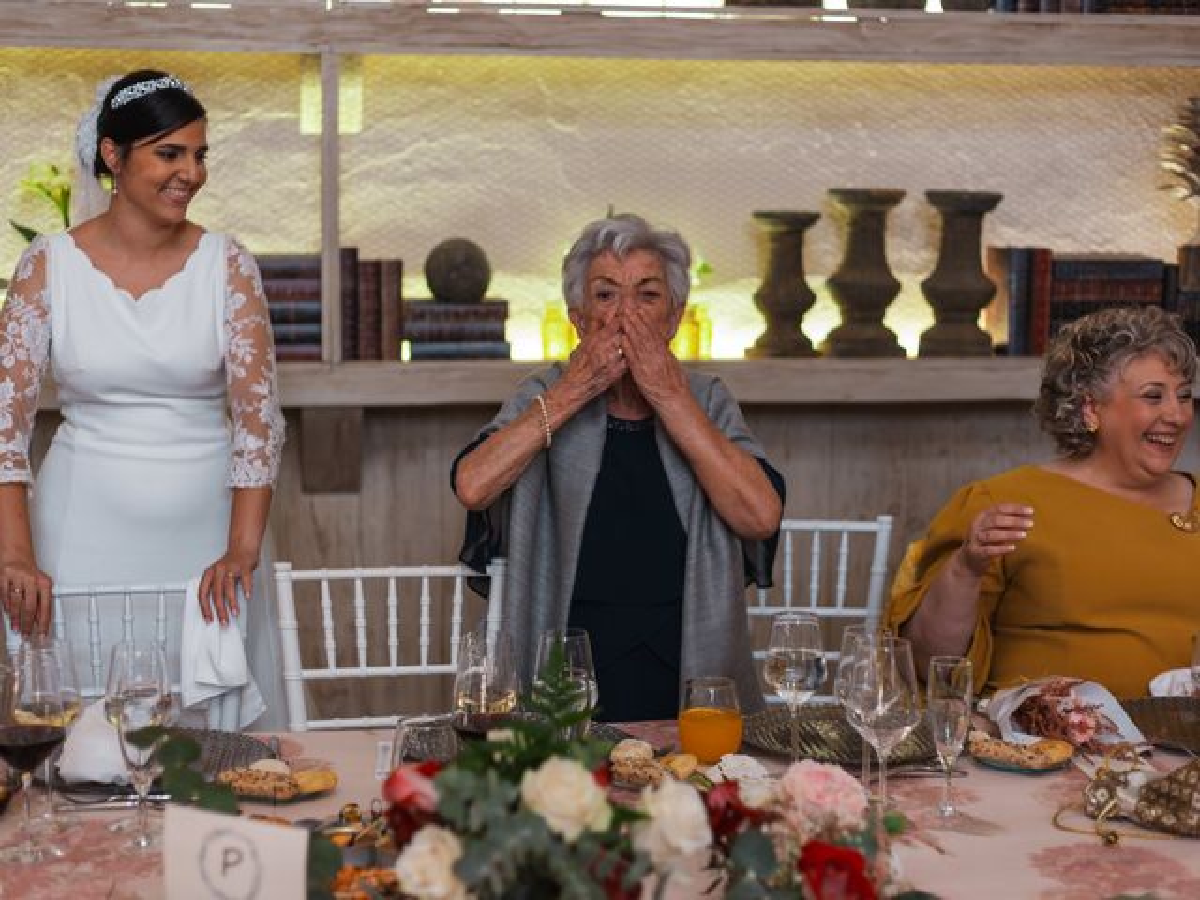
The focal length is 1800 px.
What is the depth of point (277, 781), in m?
1.827
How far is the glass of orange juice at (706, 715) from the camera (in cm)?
193.1
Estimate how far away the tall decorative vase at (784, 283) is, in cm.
376.1
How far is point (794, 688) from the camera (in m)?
1.934
